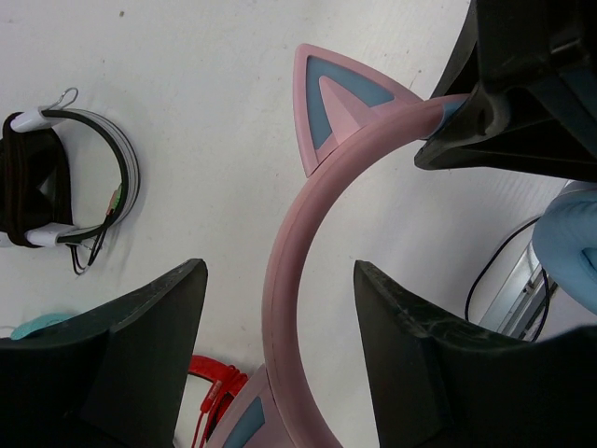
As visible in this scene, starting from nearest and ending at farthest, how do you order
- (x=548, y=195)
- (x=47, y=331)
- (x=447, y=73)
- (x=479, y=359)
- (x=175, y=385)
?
(x=479, y=359), (x=47, y=331), (x=175, y=385), (x=447, y=73), (x=548, y=195)

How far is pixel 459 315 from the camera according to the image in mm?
345

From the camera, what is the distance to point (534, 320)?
32.9 cm

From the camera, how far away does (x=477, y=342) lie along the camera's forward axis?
0.228 ft

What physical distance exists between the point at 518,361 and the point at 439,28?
14.01 inches

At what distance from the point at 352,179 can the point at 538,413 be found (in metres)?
0.10

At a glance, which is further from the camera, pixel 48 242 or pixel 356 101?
pixel 48 242

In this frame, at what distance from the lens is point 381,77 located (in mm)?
142

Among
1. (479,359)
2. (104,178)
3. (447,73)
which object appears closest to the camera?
(479,359)

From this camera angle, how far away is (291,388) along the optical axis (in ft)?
0.45

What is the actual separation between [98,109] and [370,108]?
0.39 metres

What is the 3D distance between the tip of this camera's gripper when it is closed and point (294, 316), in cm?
2.1

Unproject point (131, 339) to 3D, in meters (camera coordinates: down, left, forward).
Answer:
(0.026, 0.037, 0.083)

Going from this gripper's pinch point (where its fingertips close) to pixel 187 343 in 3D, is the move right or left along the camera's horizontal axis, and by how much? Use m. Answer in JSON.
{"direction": "left", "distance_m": 0.031}

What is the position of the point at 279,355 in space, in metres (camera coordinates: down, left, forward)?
(0.047, 0.005, 0.136)

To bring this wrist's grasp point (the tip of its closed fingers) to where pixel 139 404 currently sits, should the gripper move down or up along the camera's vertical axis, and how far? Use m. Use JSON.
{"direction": "down", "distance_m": 0.026}

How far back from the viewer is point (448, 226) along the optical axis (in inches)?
13.36

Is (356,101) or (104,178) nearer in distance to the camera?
(356,101)

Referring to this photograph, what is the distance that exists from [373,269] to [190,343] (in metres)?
0.07

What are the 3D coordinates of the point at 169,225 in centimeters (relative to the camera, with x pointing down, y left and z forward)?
(-0.2, 13.9, 41.7)

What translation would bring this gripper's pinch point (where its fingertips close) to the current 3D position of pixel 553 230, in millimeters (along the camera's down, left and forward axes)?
(-16, -115, 3)

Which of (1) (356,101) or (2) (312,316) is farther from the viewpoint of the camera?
(2) (312,316)

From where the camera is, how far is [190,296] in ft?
0.43

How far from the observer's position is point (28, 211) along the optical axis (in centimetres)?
40.1

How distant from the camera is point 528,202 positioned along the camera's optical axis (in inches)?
12.59

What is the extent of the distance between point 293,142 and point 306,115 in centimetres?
23.5

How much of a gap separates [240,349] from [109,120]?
291 millimetres
